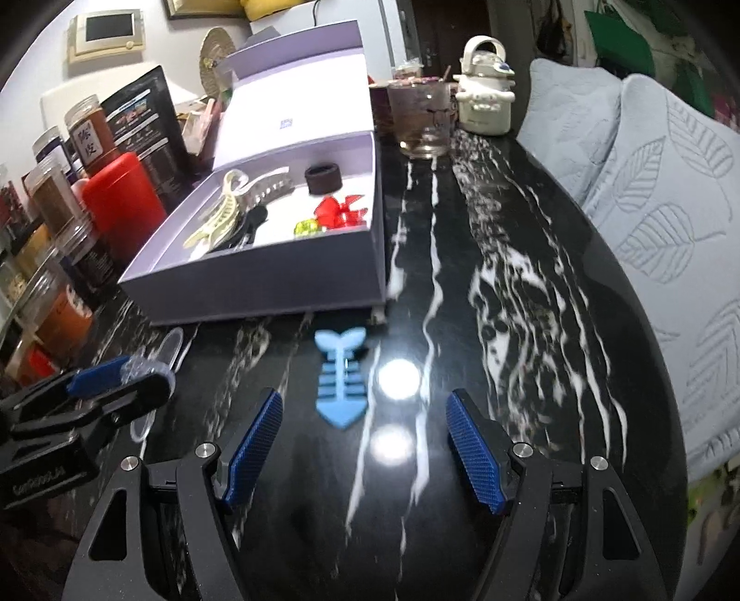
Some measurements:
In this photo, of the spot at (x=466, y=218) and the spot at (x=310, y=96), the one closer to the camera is the spot at (x=466, y=218).
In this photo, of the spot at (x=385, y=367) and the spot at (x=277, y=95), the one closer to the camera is the spot at (x=385, y=367).
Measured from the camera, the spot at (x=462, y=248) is 211 mm away.
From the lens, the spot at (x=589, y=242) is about 196 mm away.
